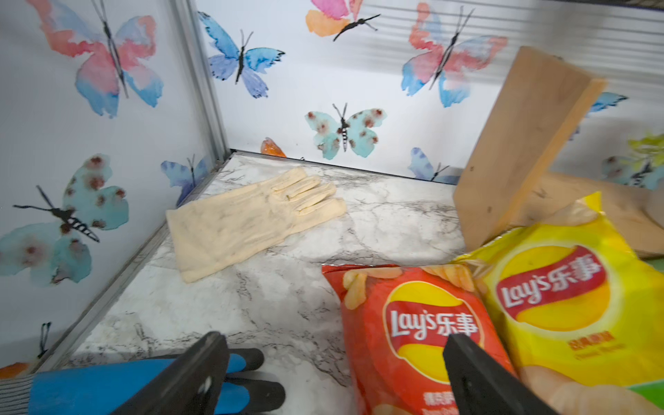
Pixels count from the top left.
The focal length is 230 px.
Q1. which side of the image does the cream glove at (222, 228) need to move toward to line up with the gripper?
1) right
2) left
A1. 1) right

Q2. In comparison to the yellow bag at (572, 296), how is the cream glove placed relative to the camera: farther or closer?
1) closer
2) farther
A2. 2) farther

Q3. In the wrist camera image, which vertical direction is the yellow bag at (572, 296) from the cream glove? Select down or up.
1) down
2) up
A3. 1) down

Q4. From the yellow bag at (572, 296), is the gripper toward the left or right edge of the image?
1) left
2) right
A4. 1) left

